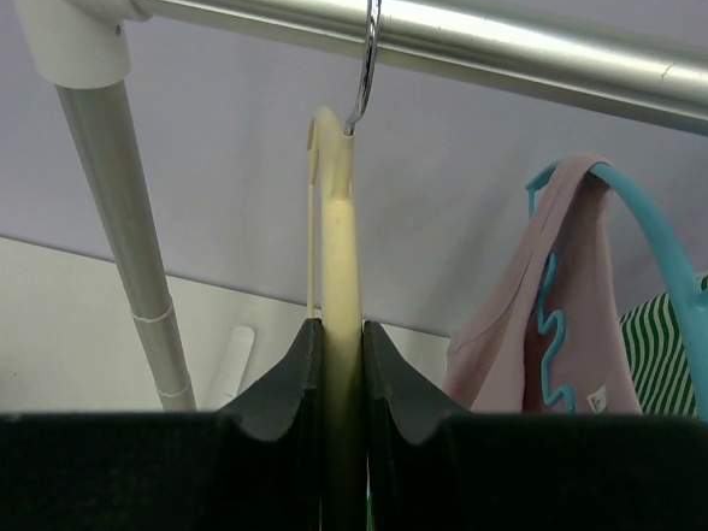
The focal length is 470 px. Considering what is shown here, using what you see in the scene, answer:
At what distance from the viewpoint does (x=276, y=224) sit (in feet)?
1.822

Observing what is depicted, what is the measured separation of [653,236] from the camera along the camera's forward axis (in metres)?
0.202

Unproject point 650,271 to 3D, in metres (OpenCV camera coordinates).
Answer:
(0.325, 0.007, 0.514)

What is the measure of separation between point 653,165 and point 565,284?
0.692ft

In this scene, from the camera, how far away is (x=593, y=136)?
1.319ft

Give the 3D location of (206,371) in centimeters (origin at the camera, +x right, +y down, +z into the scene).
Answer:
(-18.7, 13.4, 59.4)

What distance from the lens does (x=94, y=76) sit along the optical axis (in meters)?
0.133

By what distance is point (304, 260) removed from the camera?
60.1 cm

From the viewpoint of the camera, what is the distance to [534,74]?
114mm

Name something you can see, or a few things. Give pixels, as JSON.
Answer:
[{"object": "cream hanger", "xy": [336, 217]}]

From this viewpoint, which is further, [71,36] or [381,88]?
[381,88]

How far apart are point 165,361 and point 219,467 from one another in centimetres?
26.6

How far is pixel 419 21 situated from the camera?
4.27 inches

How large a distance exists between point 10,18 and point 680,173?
1.978 feet

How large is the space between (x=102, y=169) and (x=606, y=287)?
0.241 meters

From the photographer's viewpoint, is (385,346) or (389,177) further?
(389,177)

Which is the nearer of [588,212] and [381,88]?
[588,212]

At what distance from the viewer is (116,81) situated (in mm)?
139
